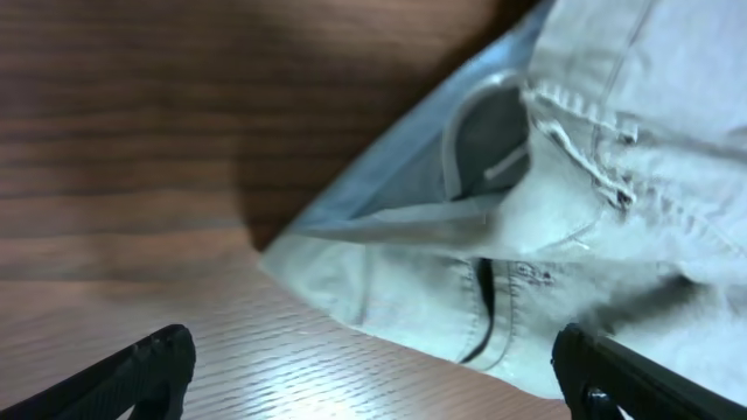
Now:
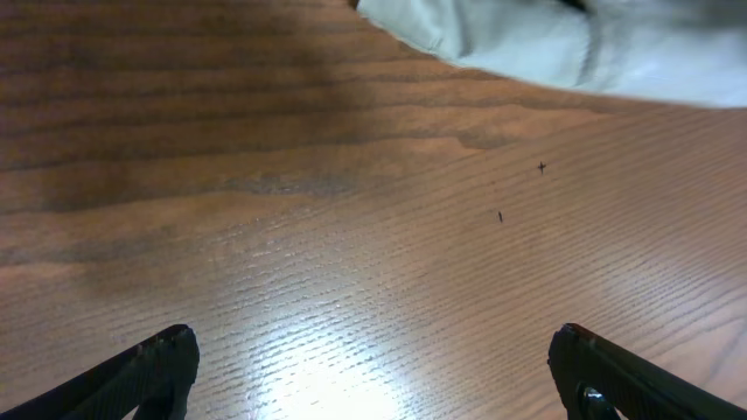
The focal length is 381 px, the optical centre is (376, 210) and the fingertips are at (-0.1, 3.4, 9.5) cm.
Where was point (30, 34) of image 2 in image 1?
[129, 78]
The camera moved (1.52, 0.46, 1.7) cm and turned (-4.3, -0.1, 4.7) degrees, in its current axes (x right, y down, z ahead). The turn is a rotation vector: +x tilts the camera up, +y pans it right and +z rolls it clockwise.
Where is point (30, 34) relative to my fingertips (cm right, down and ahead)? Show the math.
In image 1: (129, 78)
Lens distortion: small
Corrected for the turn = (129, 78) rotated by (4.3, 0.1, -4.7) degrees = (112, 67)
Shift in x = 112 - 30 = 82 px
Pixels from centre = 112 - 376 = -264 px
Depth = (focal length × move right - pixels from centre × move ahead) / shift = (381 × 1.52 - (-264) × 1.7) / 82 = (579.12 - (-448.8)) / 82 = 1027.92 / 82 = 12.5 cm
Right of the camera ≈ -11.5 cm
Down from the camera ≈ -5.9 cm
Offset = (right, down, depth) - fingertips = (-11.5, -5.9, 12.5) - (-0.1, 3.4, 9.5) = (-11.4, -9.3, 3.0) cm
Would closing now pinch that exact spot? no
